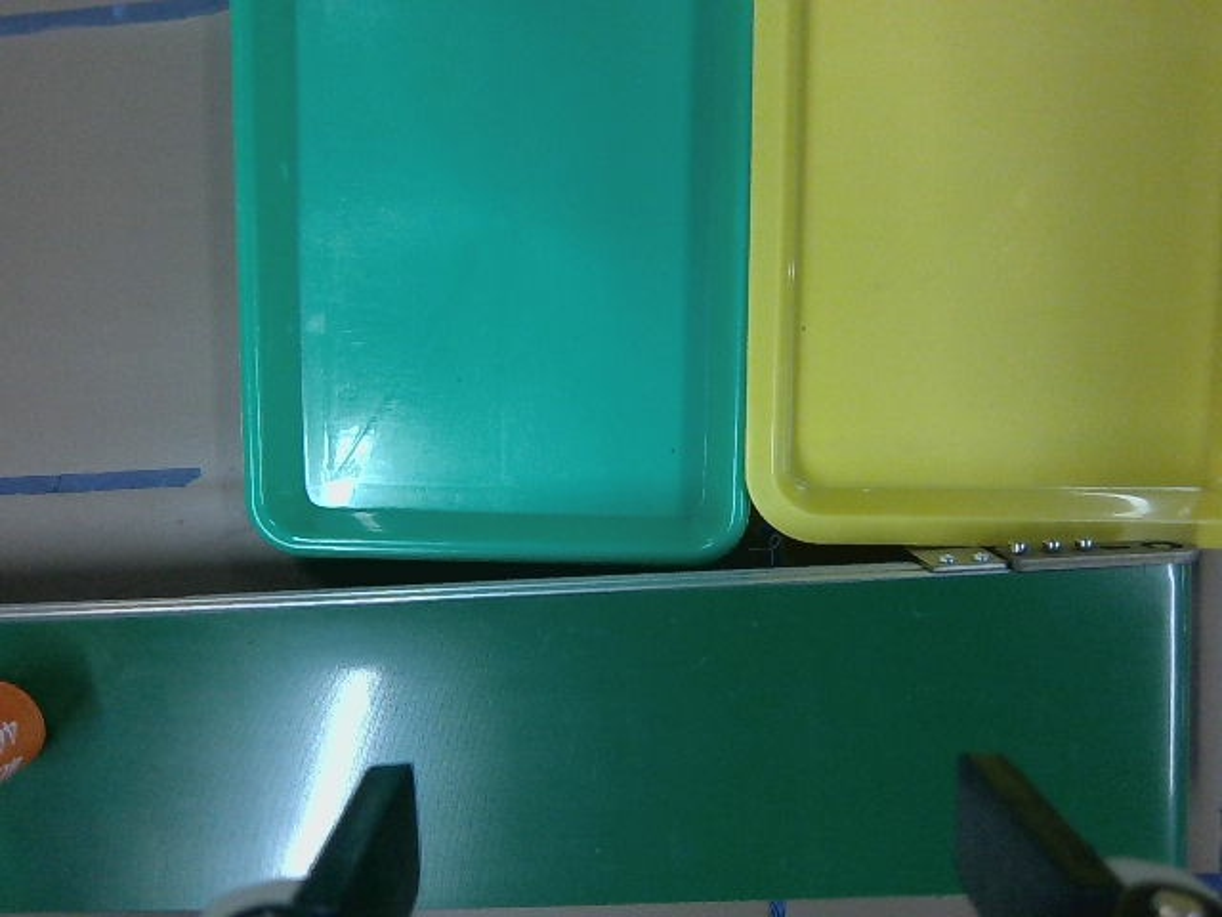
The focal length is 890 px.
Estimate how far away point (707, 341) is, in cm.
44.5
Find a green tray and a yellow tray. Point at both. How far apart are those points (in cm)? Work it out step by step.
Green tray: at (493, 190), depth ≈ 44.6 cm
Yellow tray: at (986, 180), depth ≈ 43.2 cm
Gap across the image ≈ 24.1 cm
Depth gap = 44.6 − 43.2 = 1.4 cm
Straight-line distance = √(gap across the image² + depth gap²) = √(24.1² + 1.4²) = 24.1 cm
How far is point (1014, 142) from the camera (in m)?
0.429
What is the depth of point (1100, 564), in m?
0.384
